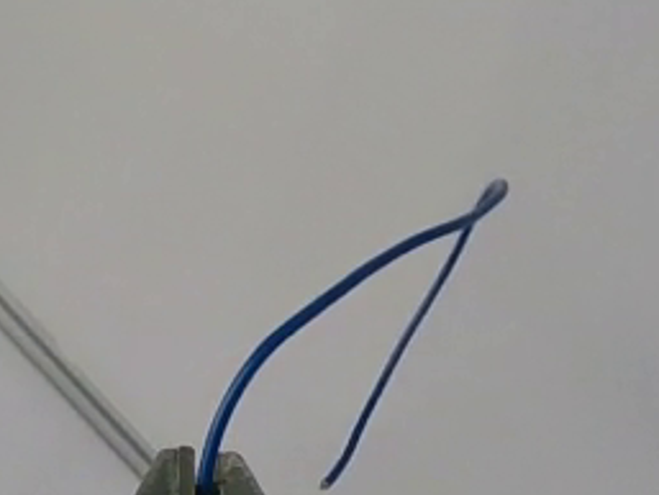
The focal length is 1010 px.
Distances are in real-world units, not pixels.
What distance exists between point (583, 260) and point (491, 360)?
12.9 cm

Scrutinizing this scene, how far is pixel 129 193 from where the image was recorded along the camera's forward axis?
2.859 ft

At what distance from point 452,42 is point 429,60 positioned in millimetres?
21

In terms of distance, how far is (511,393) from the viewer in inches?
29.98

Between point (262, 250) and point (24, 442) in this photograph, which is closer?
point (262, 250)

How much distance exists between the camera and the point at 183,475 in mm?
118

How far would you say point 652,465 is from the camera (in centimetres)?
72.8

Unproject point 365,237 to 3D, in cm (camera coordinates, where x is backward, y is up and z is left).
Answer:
(-74.7, 0.6, -2.4)

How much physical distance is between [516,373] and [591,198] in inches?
6.84

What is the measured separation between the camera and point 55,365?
1.106 metres

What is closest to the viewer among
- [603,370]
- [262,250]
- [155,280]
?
[603,370]

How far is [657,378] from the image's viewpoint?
0.680 metres

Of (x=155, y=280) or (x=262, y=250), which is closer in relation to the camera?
(x=262, y=250)

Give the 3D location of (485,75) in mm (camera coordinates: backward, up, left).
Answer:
(-611, 99, -89)

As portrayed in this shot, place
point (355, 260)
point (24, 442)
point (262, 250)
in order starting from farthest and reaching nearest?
point (24, 442)
point (262, 250)
point (355, 260)

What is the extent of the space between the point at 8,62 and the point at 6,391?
39.7cm

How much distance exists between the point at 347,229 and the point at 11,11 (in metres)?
0.330

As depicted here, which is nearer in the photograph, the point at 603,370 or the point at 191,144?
the point at 603,370

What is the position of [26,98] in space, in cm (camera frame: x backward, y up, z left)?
(-86.9, 13.0, 26.5)

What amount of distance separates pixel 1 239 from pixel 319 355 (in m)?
0.394

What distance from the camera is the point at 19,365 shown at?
1095mm

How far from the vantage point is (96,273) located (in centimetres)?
98.0

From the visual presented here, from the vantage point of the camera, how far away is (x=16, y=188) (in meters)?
0.964
